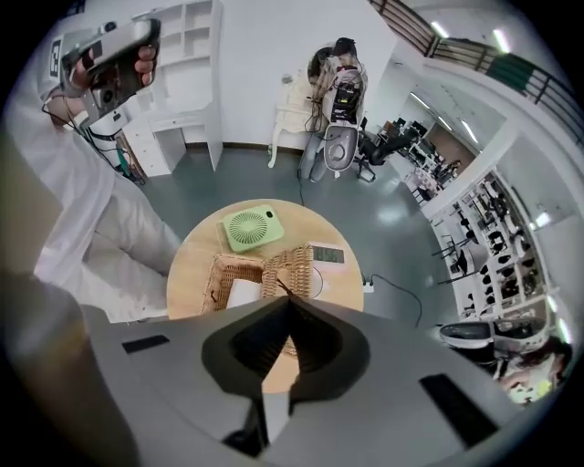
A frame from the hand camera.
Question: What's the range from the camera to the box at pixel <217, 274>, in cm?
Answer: The camera is 30.0cm from the box at pixel <217, 274>.

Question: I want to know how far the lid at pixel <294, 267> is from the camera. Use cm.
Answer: The lid at pixel <294, 267> sits about 23.3cm away.

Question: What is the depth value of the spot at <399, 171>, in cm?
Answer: Estimated at 273.4cm.

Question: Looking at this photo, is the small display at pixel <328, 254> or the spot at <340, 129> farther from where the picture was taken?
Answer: The farther one is the spot at <340, 129>.

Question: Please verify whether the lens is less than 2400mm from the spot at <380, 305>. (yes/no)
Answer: Yes

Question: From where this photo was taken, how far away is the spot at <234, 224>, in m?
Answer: It's about 0.388m away.

